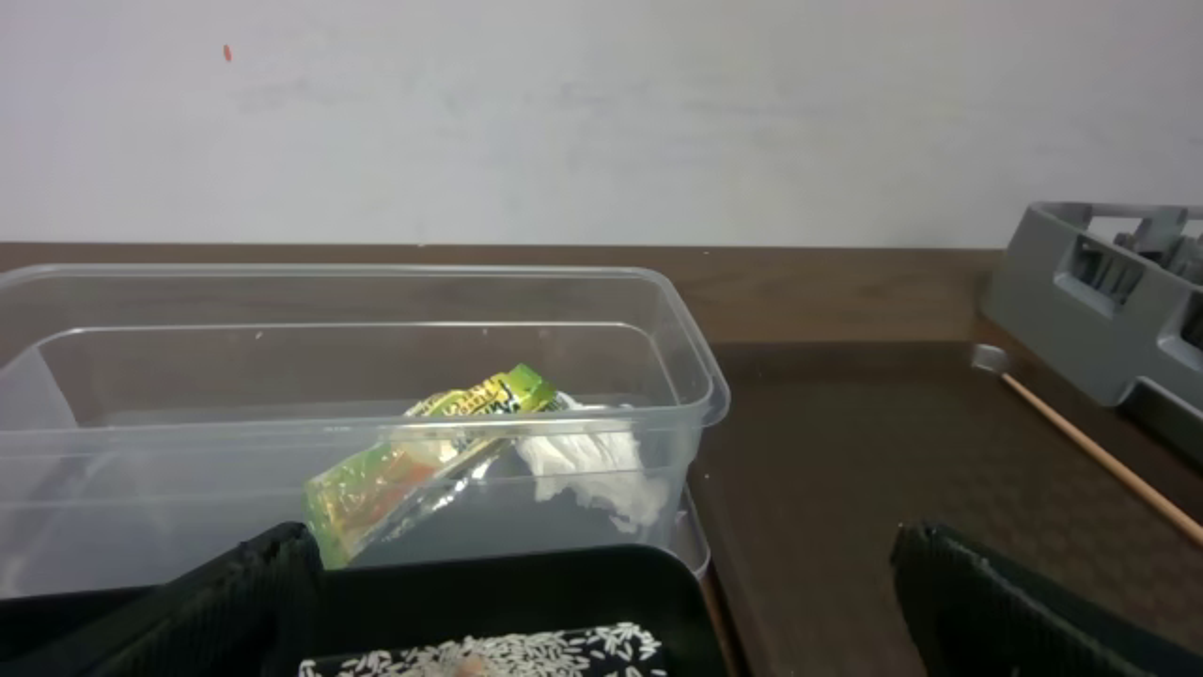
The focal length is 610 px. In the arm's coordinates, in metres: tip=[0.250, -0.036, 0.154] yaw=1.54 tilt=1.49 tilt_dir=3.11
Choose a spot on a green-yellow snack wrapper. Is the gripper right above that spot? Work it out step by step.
Green-yellow snack wrapper: at (361, 497)
Where the gripper would land: below the picture
Offset right in the picture ≈ -0.087 m
Offset up in the picture ≈ 0.108 m
Picture right, in the arm's axes = (cos(yaw), sin(yaw)) = (cos(1.54), sin(1.54)) = (0.031, 1.000)
Picture up, in the arm's axes = (-sin(yaw), cos(yaw)) = (-1.000, 0.031)
Move = offset right * picture right + offset up * picture up = -0.087 * (0.031, 1.000) + 0.108 * (-1.000, 0.031) = (-0.111, -0.084) m
Target = tip + move = (0.250, -0.036) + (-0.111, -0.084) = (0.139, -0.120) m
Distance to move = sqrt((-0.111)^2 + (-0.084)^2) = 0.139 m
Lined up (within 0.02 m)? 0.139 >= 0.02, so no
